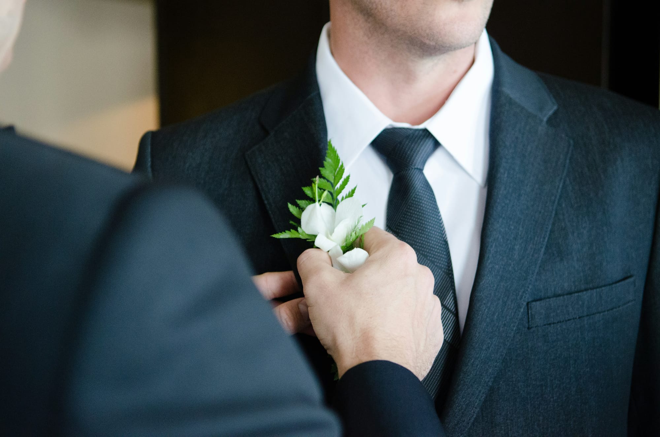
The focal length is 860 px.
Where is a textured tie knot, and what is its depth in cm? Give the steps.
Location: (405, 147)
Edge pixels: (371, 145), (436, 148)
Size in pixels = sqrt((436 - 371)^2 + (148 - 145)^2) = 65 px
Real size ≈ 6.1 cm
Depth = focal length * real size / size in pixels = 860 * 6.1 / 65 = 80.7 cm
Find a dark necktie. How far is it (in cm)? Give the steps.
Location: (423, 234)
Edge pixels: (401, 127), (443, 402)
Size in pixels = sqrt((443 - 401)^2 + (402 - 127)^2) = 278 px
Real size ≈ 25.3 cm
Depth = focal length * real size / size in pixels = 860 * 25.3 / 278 = 78.3 cm
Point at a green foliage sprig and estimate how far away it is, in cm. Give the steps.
Location: (328, 196)
Edge pixels: (330, 142), (342, 251)
Size in pixels = sqrt((342 - 330)^2 + (251 - 142)^2) = 110 px
Real size ≈ 9.2 cm
Depth = focal length * real size / size in pixels = 860 * 9.2 / 110 = 71.9 cm
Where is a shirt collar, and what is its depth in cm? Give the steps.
Location: (443, 125)
Edge pixels: (321, 100), (489, 121)
Size in pixels = sqrt((489 - 321)^2 + (121 - 100)^2) = 169 px
Real size ≈ 16.4 cm
Depth = focal length * real size / size in pixels = 860 * 16.4 / 169 = 83.5 cm
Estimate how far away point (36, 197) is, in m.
0.43
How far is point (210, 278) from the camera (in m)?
0.43
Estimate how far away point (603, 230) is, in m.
0.78
